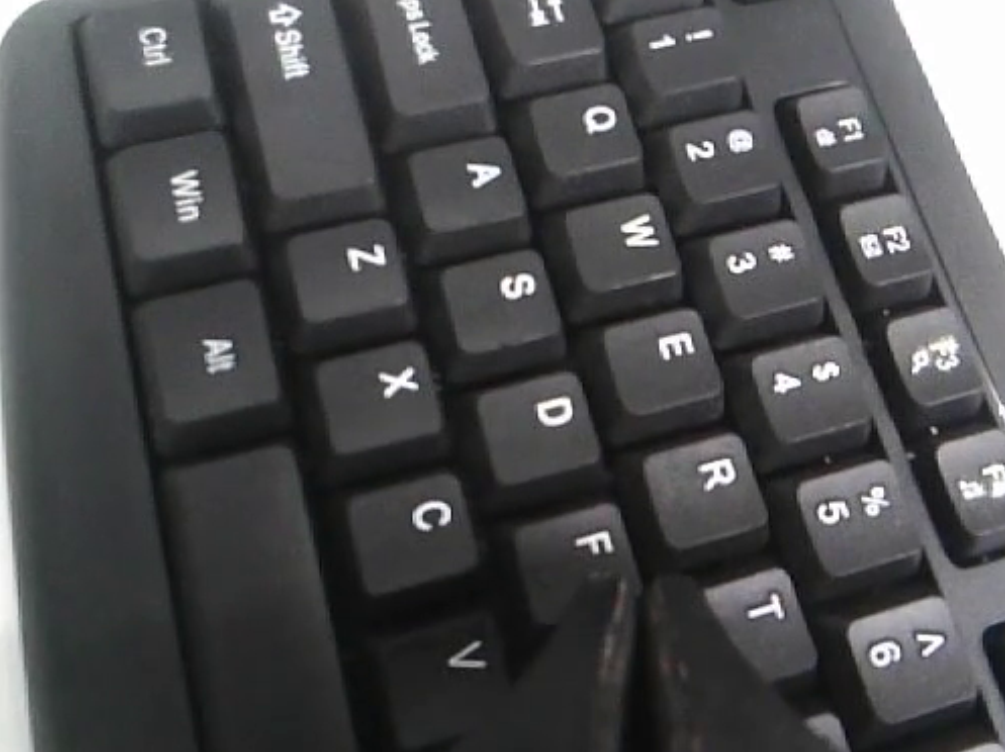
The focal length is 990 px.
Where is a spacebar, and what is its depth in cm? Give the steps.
Pixel: (278, 744)
Opposite edges: (189, 673), (334, 644)
Size in pixels = sqrt((334 - 189)^2 + (673 - 644)^2) = 148 px
Real size ≈ 1.8 cm
Depth = focal length * real size / size in pixels = 990 * 1.8 / 148 = 12.0 cm
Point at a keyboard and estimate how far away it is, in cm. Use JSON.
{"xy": [435, 302], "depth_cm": 13.6}
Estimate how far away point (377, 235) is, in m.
0.138
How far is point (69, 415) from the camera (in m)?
0.130
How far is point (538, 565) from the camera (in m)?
0.126
